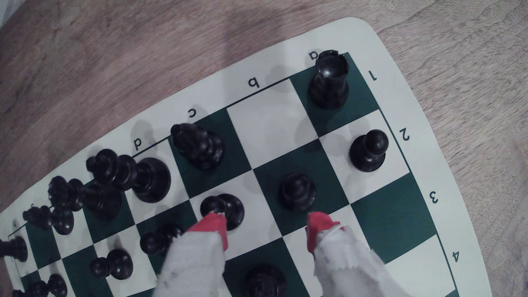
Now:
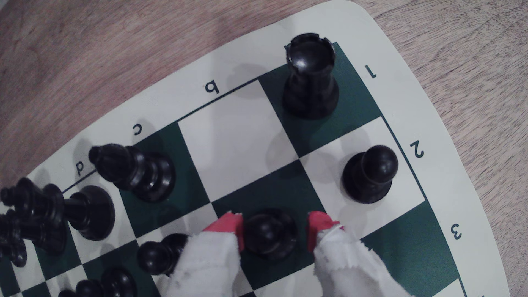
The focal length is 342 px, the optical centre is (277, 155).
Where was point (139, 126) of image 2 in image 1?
[193, 110]
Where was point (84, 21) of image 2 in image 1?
[132, 18]
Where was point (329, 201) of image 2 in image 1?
[339, 169]
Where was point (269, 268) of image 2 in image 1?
[296, 218]
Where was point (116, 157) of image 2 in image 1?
[189, 133]
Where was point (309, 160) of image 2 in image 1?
[326, 139]
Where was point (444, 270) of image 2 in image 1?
[424, 227]
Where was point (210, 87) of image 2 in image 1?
[252, 82]
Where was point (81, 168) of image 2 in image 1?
[139, 144]
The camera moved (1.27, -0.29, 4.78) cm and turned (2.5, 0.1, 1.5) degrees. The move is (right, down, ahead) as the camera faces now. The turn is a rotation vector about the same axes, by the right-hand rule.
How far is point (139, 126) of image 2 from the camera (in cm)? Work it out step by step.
Match in image 1: (193, 110)
Lens distortion: too large to triangulate
Depth by eye ≈ 13.8 cm
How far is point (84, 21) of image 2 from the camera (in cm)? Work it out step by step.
Match in image 1: (132, 18)
Lens distortion: too large to triangulate
Depth by eye ≈ 16.1 cm
